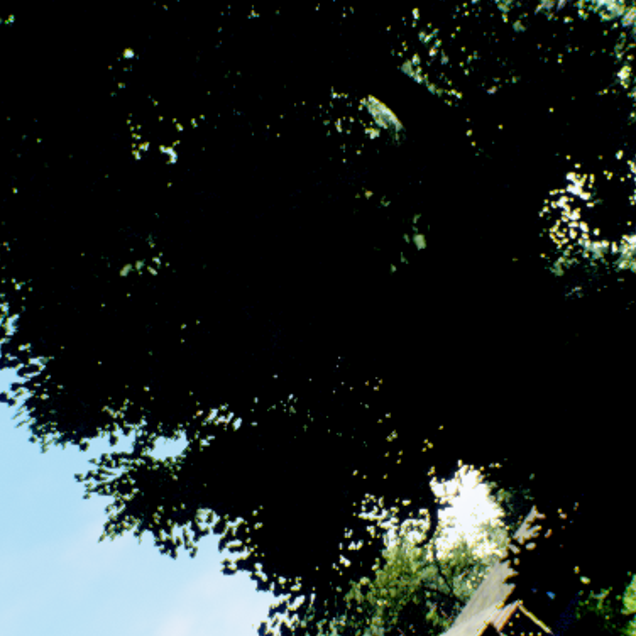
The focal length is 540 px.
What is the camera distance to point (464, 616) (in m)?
43.6

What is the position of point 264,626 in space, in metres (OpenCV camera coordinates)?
(-1.96, 11.32, 19.07)

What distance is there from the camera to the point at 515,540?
46.0ft

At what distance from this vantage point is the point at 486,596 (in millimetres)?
41343

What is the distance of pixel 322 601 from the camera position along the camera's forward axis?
55.8ft

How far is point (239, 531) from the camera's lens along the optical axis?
1423 centimetres

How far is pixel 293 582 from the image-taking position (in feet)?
59.7

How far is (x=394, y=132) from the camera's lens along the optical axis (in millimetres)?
18629

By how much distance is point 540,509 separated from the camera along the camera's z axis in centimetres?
1016

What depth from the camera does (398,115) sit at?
1381 cm

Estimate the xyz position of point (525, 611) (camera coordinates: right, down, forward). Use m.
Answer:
(13.68, 19.38, 34.16)
